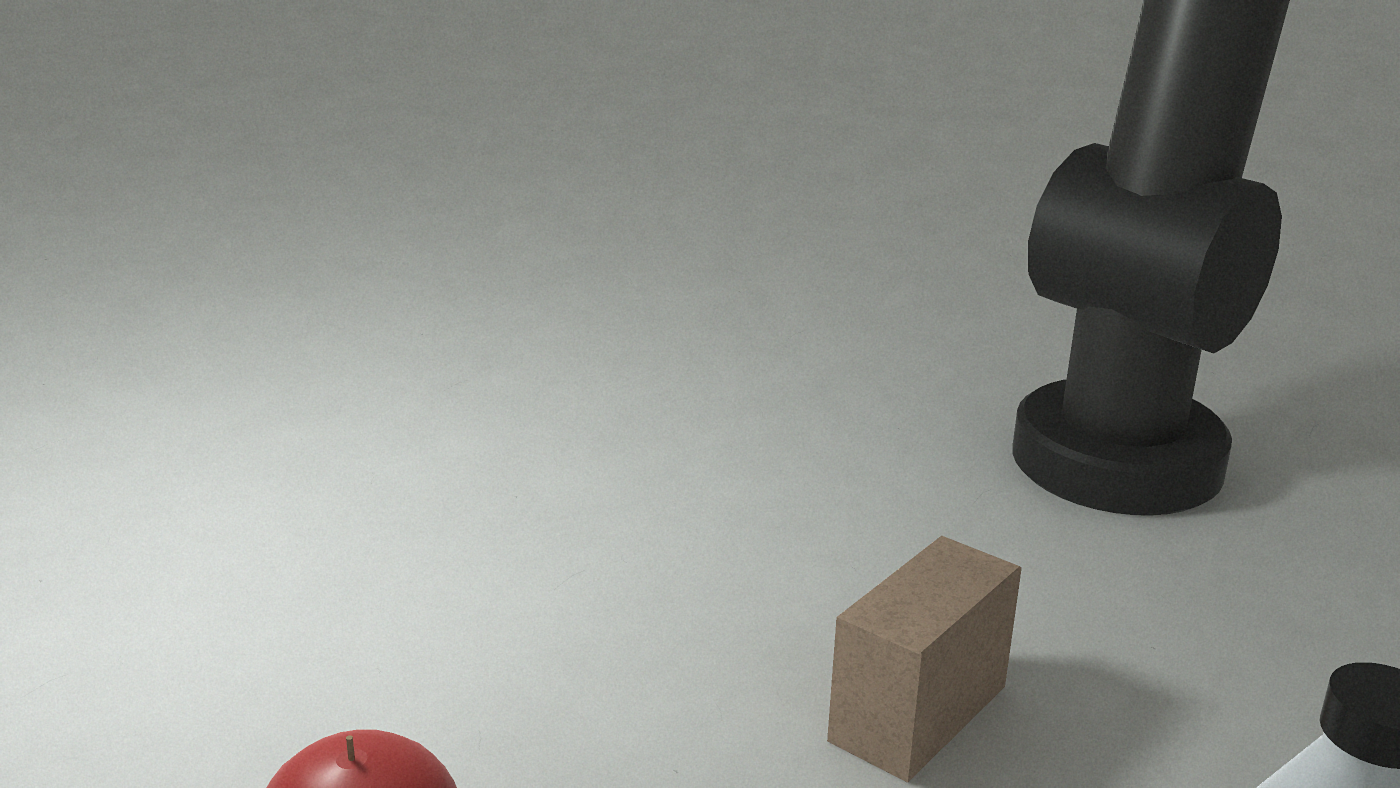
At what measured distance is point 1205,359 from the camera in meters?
1.080

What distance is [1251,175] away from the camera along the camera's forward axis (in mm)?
1528

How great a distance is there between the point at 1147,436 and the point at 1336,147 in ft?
3.119

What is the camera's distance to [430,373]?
40.48 inches

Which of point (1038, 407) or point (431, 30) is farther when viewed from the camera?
point (431, 30)

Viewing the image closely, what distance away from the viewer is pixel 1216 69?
2.575 feet

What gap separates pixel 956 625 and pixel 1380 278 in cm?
81.1

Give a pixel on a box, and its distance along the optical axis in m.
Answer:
(921, 655), 0.611 m

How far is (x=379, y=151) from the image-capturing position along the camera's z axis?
1.541 meters

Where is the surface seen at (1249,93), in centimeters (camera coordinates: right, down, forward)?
(30.9, -16.9, 79.5)

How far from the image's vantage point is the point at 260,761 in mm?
646

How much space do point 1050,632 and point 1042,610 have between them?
0.067ft

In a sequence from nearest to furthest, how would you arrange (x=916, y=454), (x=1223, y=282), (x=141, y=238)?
(x=1223, y=282) → (x=916, y=454) → (x=141, y=238)

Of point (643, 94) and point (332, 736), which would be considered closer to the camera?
point (332, 736)

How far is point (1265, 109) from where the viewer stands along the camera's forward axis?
1.794m

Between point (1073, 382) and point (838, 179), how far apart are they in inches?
25.21

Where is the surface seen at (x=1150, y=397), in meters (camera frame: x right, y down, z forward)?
(0.273, 0.002, 0.857)

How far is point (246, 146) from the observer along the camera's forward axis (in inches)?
60.93
